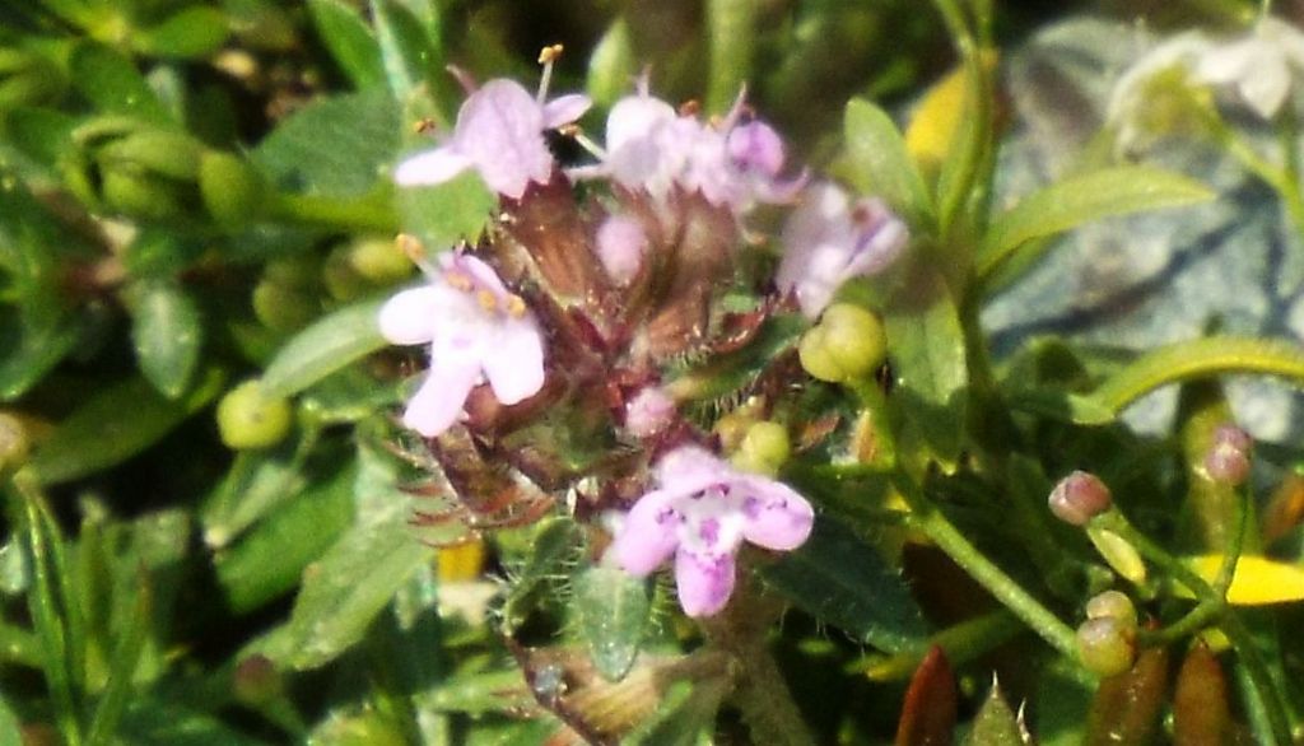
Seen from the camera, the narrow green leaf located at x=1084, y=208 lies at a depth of 9 cm.
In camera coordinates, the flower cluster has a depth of 8 cm.
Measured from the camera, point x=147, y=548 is 9 cm away.
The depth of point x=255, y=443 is 9 cm.
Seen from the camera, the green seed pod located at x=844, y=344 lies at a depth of 7 cm.
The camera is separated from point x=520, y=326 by 7 cm.
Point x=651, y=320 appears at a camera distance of 8 cm.
